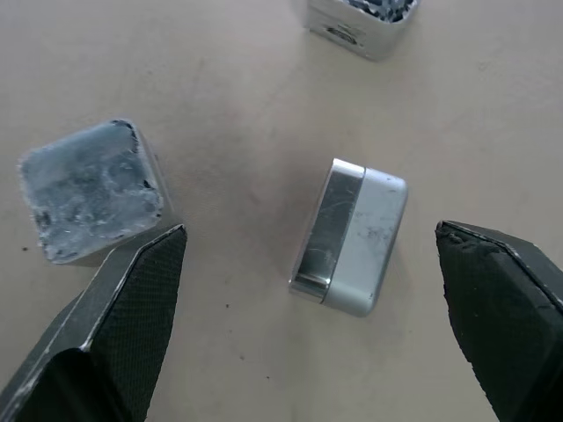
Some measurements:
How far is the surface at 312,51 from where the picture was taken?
about 15.4 cm
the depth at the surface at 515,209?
about 13.7 cm
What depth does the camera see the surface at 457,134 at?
about 14.5 cm
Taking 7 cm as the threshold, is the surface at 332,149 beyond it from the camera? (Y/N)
Y
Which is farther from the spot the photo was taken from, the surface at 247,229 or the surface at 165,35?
the surface at 165,35
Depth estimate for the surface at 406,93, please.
about 14.9 cm
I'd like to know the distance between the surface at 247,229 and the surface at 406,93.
about 9.0 cm
